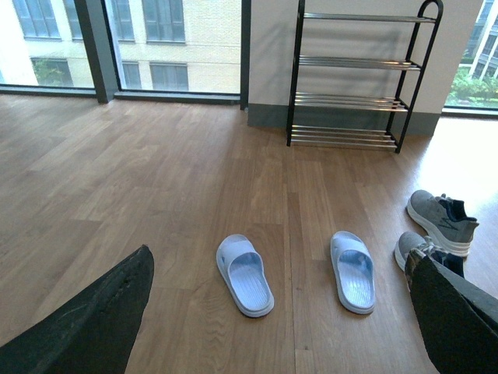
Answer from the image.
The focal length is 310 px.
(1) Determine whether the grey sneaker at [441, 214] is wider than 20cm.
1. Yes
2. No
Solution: 2
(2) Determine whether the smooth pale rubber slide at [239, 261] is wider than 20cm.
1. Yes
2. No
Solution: 2
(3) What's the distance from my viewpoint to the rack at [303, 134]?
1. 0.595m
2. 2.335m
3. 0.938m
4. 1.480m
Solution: 4
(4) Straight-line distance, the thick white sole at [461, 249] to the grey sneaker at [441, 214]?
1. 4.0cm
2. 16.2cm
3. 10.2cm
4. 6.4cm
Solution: 3
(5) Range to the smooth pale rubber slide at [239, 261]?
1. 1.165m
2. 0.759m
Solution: 2
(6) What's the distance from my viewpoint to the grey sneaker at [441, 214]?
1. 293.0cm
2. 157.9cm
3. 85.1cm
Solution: 3
